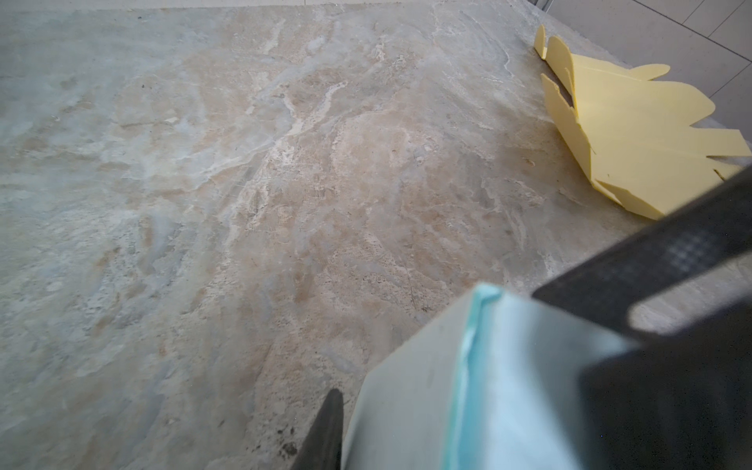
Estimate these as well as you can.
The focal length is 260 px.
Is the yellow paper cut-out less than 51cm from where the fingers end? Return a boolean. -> true
